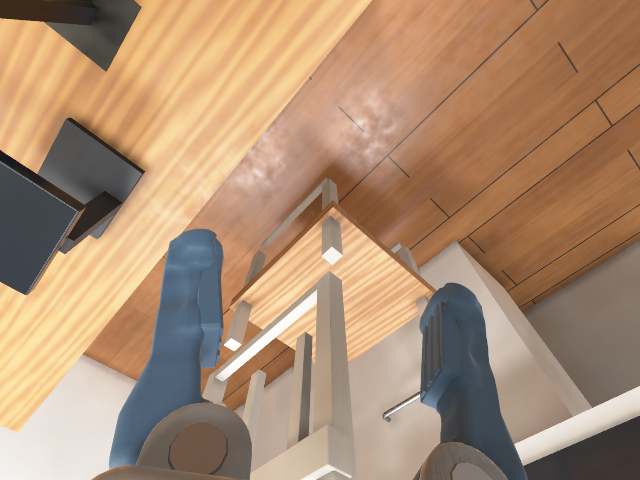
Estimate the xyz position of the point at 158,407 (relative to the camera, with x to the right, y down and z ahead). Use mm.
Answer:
(-30, 31, 63)

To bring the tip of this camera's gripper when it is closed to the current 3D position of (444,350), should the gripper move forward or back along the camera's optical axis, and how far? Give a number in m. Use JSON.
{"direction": "back", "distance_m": 0.028}

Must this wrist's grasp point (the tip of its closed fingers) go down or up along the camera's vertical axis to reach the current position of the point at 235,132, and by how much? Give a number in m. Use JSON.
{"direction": "up", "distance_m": 0.175}

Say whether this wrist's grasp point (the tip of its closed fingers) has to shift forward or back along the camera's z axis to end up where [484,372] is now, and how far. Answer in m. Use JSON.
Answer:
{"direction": "back", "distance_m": 0.030}

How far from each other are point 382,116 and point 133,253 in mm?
963

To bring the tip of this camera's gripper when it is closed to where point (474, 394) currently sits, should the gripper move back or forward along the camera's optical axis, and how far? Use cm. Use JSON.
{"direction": "back", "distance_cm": 3.8}

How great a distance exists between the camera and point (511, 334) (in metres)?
1.029

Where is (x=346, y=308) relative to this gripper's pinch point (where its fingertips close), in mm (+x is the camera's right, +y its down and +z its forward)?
(78, 193, 914)

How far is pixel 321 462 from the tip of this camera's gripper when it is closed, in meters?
0.317

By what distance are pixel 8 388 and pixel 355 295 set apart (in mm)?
888

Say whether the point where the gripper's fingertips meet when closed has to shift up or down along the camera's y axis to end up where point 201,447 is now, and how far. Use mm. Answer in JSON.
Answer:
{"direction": "down", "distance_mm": 20}

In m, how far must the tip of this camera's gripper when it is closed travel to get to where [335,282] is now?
0.524

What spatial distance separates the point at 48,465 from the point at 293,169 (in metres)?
1.663

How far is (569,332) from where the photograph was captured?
1.472 m

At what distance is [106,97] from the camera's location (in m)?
0.488

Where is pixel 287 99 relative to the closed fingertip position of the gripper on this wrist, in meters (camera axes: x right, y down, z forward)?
(-0.049, -0.215, 0.364)

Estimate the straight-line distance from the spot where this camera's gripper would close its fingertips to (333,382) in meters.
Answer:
0.362

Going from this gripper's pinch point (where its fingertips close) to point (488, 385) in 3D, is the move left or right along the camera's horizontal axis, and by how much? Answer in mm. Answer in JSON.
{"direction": "right", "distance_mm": 41}

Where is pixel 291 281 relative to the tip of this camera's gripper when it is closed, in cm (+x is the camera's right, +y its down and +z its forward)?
(-8.5, 10.5, 86.5)

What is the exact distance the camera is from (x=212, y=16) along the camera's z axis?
0.438m
